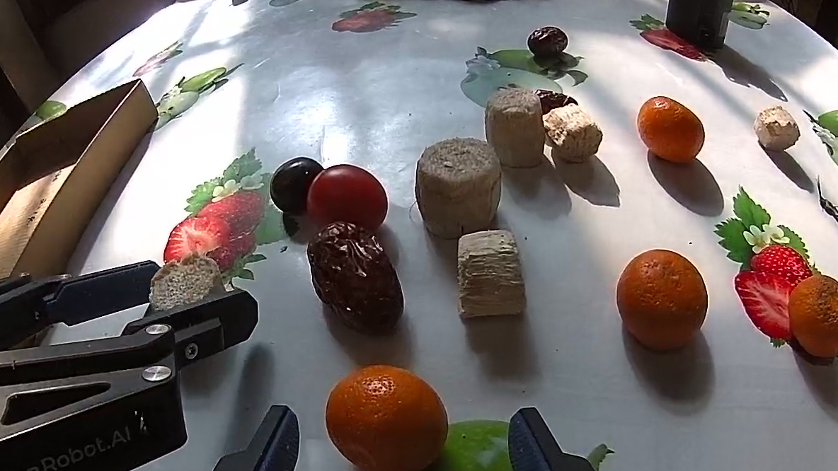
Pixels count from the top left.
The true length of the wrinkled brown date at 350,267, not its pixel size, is 4.2 cm.
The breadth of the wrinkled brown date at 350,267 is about 2.7 cm.
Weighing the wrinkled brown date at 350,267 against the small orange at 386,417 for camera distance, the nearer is the small orange.
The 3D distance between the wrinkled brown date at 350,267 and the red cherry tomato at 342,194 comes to 3.6 cm.
